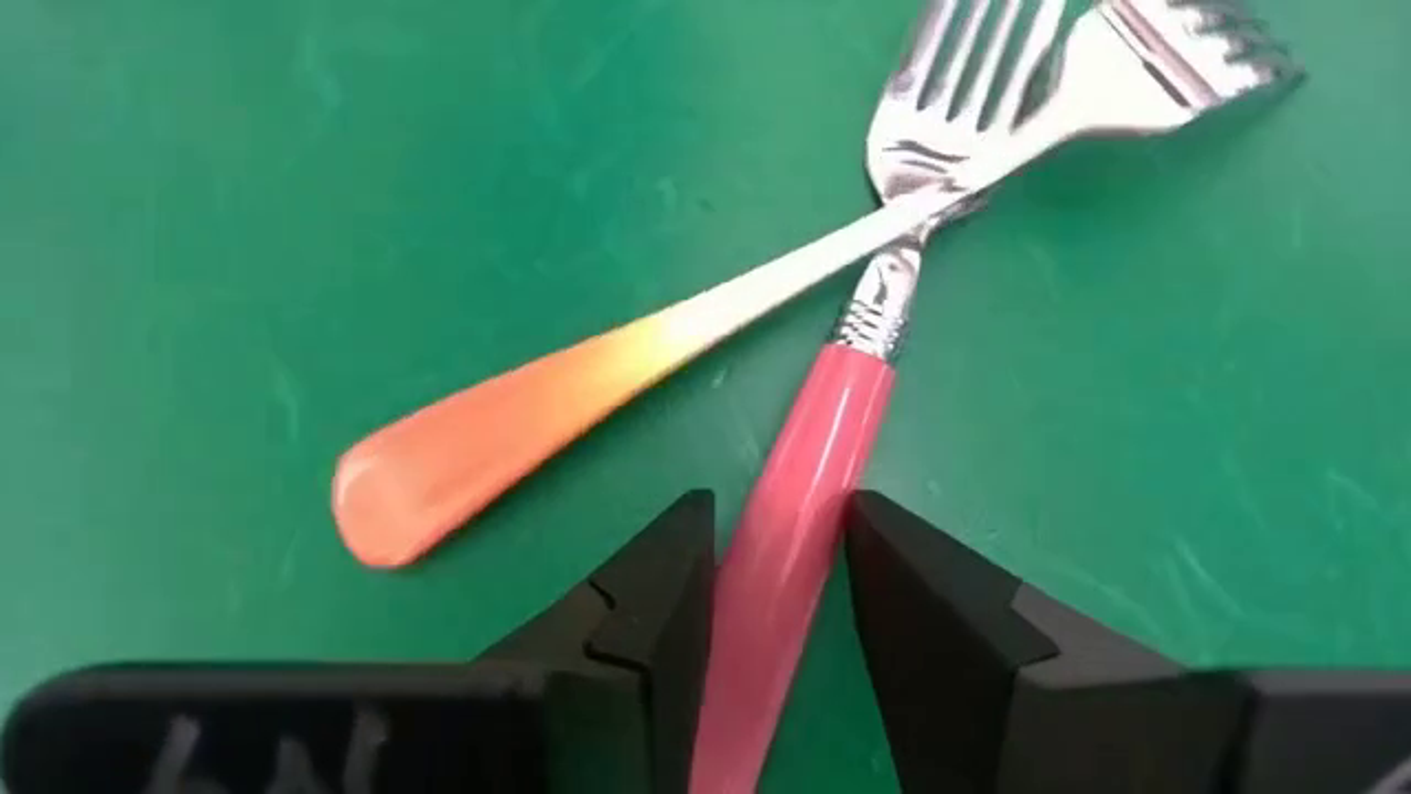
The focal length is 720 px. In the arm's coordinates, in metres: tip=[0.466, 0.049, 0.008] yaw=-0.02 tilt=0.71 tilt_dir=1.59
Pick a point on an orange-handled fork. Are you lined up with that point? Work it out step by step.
Orange-handled fork: at (488, 431)
Going straight down, the gripper lands at: (783, 522)
Offset right in the image ≈ -0.045 m
Offset up in the image ≈ 0.014 m
Image right, in the arm's axes = (cos(yaw), sin(yaw)) = (cos(-0.02), sin(-0.02)) = (1.000, -0.020)
Image up, in the arm's axes = (-sin(yaw), cos(yaw)) = (0.020, 1.000)
Move = offset right × image right + offset up × image up = -0.045 × (1.000, -0.020) + 0.014 × (0.020, 1.000) = (-0.045, 0.015) m
Goal = tip + move = (0.466, 0.049) + (-0.045, 0.015) = (0.421, 0.064) m
Distance to move = √((-0.045)² + 0.015²) = 0.047 m
Lined up (within 0.02 m)? 0.047 ≥ 0.02, so no
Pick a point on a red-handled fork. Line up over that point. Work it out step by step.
Red-handled fork: at (805, 462)
Going straight down, the gripper lands at: (783, 522)
Offset right in the image ≈ 0.004 m
Offset up in the image ≈ 0.009 m
Image right, in the arm's axes = (cos(yaw), sin(yaw)) = (cos(-0.02), sin(-0.02)) = (1.000, -0.020)
Image up, in the arm's axes = (-sin(yaw), cos(yaw)) = (0.020, 1.000)
Move = offset right × image right + offset up × image up = 0.004 × (1.000, -0.020) + 0.009 × (0.020, 1.000) = (0.004, 0.009) m
Goal = tip + move = (0.466, 0.049) + (0.004, 0.009) = (0.470, 0.058) m
Distance to move = √(0.004² + 0.009²) = 0.010 m
Lined up already (within 0.02 m)? 0.010 < 0.02, so yes
